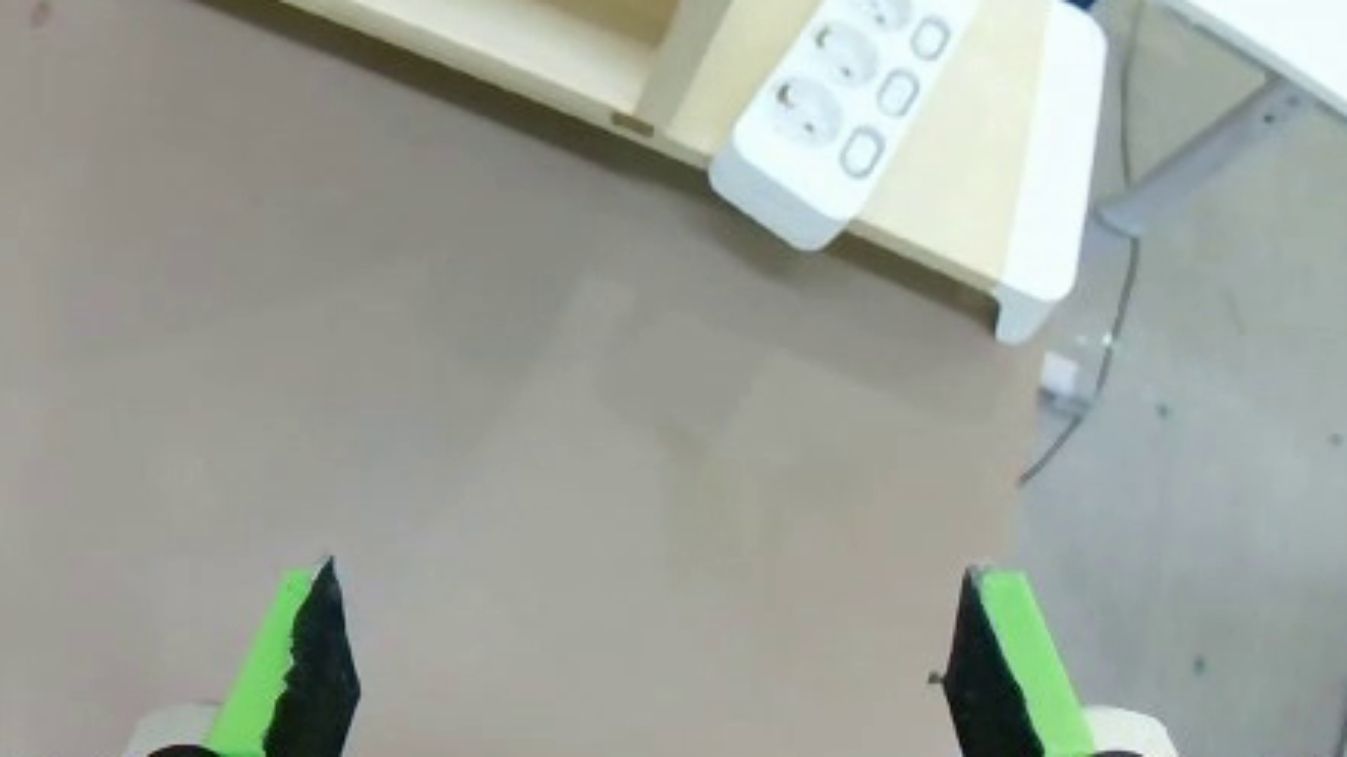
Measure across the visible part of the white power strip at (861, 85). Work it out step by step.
Real size ≈ 6.9 cm
Edges: (794, 40), (913, 120)
Apparent size = √((913 - 794)² + (120 - 40)²) = 143 px
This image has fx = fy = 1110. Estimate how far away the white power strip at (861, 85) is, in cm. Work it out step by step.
Distance = focal length × real size / apparent size = 1110 × 6.9 / 143 = 53.6 cm
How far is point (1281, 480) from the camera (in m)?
1.636
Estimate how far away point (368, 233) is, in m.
0.542
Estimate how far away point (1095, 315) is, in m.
1.666
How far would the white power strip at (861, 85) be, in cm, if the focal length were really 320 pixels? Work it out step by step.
Distance = focal length × real size / apparent size = 320 × 6.9 / 143 = 15.4 cm
